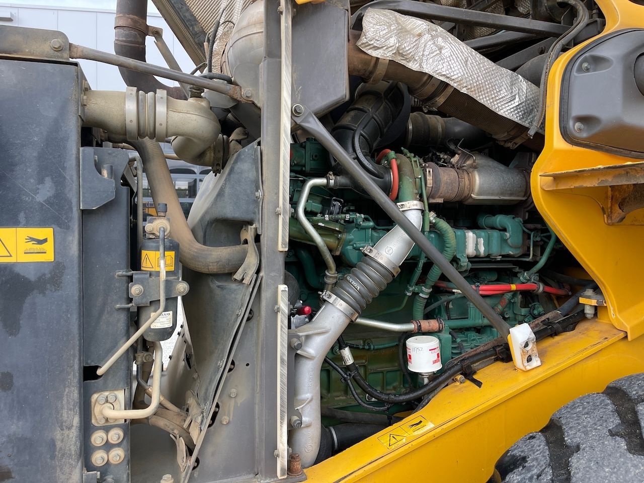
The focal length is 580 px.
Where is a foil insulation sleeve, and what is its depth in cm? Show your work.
Pixel: (448, 62)
Edge pixels: (363, 18), (537, 107)
Size in the image = sqrt((537 - 363)^2 + (107 - 18)^2) = 195 px
Physical size ≈ 52.9 cm
Depth = focal length * physical size / size in the image = 580 * 52.9 / 195 = 157.3 cm
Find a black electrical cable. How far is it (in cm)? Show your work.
Pixel: (420, 390)
Edge pixels: (358, 386), (495, 355)
Size in the image = sqrt((495 - 358)^2 + (386 - 355)^2) = 140 px
Physical size ≈ 41.8 cm
Depth = focal length * physical size / size in the image = 580 * 41.8 / 140 = 173.2 cm
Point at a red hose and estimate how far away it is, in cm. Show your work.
Pixel: (510, 289)
Edge pixels: (436, 285), (568, 292)
Size in the image = sqrt((568 - 436)^2 + (292 - 285)^2) = 132 px
Physical size ≈ 44.0 cm
Depth = focal length * physical size / size in the image = 580 * 44.0 / 132 = 193.3 cm
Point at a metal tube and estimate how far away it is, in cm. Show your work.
Pixel: (399, 218)
Edge pixels: (304, 107), (507, 333)
Size in the image = sqrt((507 - 304)^2 + (333 - 107)^2) = 304 px
Physical size ≈ 78.1 cm
Depth = focal length * physical size / size in the image = 580 * 78.1 / 304 = 149.0 cm
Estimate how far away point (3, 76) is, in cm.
121.2
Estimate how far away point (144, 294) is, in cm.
131.5
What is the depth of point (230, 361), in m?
1.408
